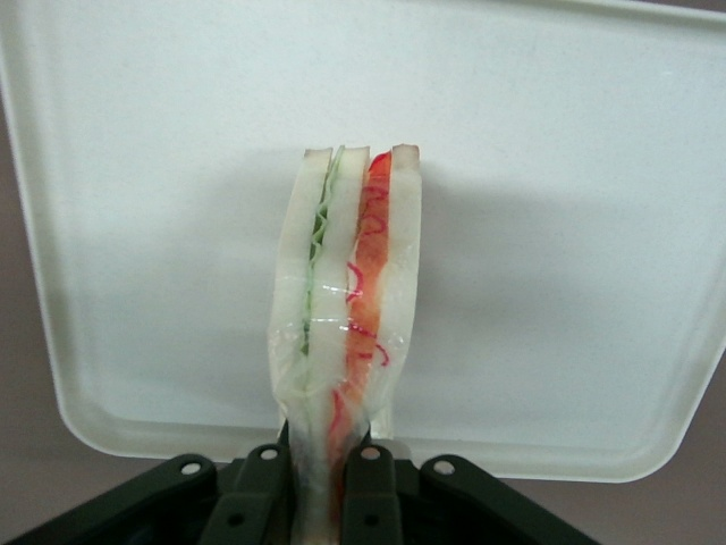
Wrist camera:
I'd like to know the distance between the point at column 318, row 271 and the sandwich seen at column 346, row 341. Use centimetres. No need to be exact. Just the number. 2
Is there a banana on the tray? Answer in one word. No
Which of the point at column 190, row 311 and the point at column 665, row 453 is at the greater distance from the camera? point at column 665, row 453
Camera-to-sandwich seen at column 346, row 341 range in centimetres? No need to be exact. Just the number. 12
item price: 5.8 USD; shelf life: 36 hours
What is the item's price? The item's price is 5.8 USD.
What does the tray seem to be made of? White plastic
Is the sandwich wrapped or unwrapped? The sandwich is wrapped in clear film.
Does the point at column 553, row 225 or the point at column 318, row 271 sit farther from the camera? point at column 553, row 225
